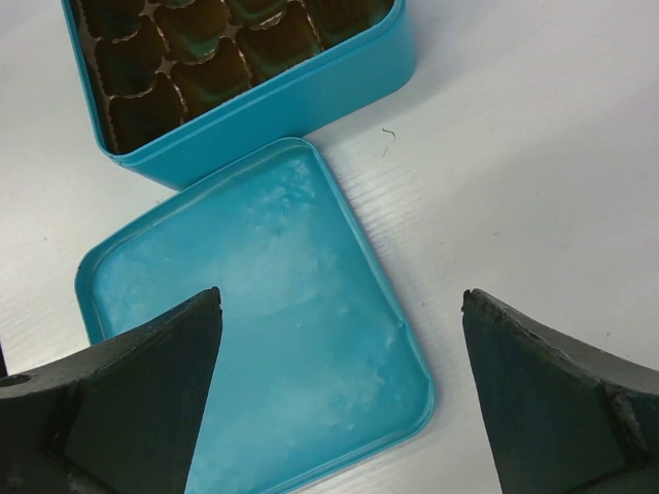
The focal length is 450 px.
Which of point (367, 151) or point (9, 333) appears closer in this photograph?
point (367, 151)

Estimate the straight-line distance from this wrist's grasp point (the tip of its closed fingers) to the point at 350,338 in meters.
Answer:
0.105

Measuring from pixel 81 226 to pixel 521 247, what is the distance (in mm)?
288

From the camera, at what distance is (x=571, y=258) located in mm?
225

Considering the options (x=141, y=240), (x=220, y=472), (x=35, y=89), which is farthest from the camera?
(x=35, y=89)

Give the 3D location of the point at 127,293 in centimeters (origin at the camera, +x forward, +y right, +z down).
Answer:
(29.4, -13.2, 3.1)

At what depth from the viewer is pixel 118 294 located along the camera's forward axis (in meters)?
0.296

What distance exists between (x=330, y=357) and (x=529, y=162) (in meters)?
0.154

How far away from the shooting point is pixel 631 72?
0.760 feet

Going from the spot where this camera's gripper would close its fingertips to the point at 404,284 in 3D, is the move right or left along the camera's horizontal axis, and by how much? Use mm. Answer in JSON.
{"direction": "right", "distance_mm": 38}

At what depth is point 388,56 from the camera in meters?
0.232

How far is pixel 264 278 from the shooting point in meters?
0.269

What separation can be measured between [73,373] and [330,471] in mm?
193

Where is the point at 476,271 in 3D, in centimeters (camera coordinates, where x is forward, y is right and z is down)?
(23.7, 7.9, 1.3)

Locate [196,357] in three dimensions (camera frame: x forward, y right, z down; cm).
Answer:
(12.3, -3.6, 3.0)

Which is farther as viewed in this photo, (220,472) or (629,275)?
(220,472)

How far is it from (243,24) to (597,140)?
0.672ft

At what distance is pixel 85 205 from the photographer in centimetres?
31.9

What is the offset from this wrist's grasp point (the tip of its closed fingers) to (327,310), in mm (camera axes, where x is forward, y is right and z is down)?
(105, -4, 19)

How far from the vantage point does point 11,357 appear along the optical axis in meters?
0.315

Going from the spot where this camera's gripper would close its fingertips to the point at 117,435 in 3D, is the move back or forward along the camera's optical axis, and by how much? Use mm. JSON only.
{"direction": "back", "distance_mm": 68}

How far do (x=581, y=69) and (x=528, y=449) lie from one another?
0.224m

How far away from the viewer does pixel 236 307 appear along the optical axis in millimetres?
271

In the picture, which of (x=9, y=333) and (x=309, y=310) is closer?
(x=309, y=310)

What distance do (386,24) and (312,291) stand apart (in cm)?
14.6

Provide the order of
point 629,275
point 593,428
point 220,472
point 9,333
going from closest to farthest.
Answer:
point 593,428 → point 629,275 → point 220,472 → point 9,333

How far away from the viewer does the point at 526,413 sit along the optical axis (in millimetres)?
95
